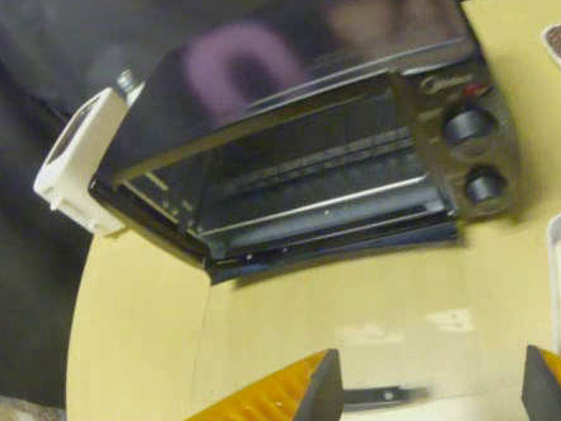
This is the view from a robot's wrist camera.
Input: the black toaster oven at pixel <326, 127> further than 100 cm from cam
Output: no
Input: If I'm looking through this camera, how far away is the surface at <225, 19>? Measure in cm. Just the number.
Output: 70.9
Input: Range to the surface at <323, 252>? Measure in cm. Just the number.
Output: 38.6
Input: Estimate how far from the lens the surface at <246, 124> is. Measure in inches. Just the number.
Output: 10.9
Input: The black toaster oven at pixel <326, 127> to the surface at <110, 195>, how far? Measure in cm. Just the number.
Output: 24.1
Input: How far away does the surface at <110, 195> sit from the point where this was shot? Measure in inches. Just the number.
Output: 14.2
